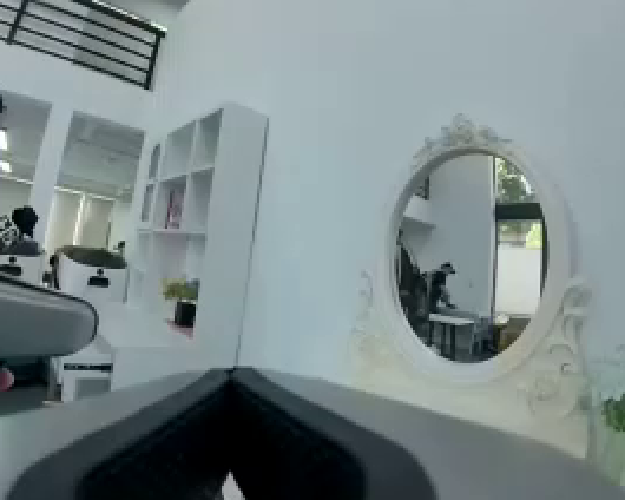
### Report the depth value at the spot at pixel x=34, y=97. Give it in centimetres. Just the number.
232.4

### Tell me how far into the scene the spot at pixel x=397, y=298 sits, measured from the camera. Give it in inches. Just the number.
44.6

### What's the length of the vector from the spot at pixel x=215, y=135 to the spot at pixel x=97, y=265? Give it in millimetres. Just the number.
1465

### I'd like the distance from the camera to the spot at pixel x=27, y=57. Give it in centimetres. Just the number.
222.2

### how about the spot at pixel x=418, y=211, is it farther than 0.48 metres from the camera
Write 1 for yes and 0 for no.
1

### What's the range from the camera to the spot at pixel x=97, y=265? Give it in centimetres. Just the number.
229.1

